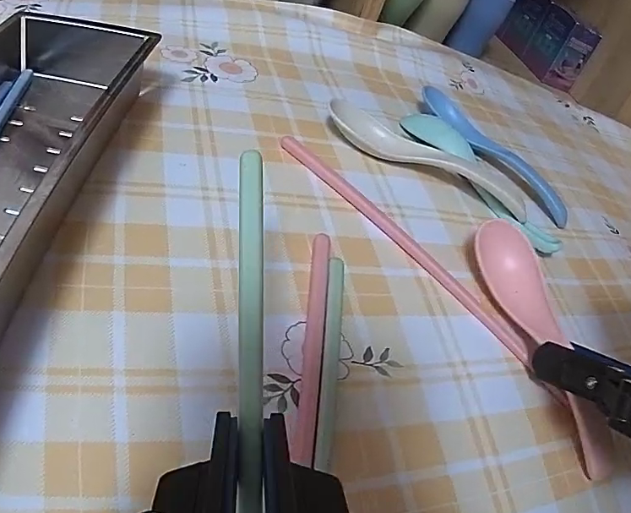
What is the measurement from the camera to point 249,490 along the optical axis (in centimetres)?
11.8

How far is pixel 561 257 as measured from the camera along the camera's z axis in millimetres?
338

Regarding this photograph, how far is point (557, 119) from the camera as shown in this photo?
0.542m

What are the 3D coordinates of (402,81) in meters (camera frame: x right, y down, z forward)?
(0.078, -0.152, 0.434)

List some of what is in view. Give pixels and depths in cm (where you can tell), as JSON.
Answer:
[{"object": "perforated steel tray", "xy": [49, 204], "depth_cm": 17.6}, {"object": "long pale green plastic chopstick", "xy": [251, 272]}]

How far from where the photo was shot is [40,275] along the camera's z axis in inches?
7.58

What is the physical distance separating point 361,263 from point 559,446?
0.452 ft

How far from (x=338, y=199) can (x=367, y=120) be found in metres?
0.071

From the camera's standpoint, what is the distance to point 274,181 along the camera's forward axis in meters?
0.281

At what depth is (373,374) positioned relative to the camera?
0.218m

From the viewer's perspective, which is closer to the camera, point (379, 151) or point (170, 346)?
point (170, 346)

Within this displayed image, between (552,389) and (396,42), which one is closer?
(552,389)

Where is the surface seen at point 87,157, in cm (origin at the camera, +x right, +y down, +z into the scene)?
(-10.3, -4.7, 22.0)

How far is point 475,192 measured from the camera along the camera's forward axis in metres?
0.349

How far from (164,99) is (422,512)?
267 mm

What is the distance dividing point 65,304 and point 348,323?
0.401 feet

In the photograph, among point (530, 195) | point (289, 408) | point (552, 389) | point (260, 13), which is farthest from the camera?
point (260, 13)

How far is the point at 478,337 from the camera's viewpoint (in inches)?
10.04
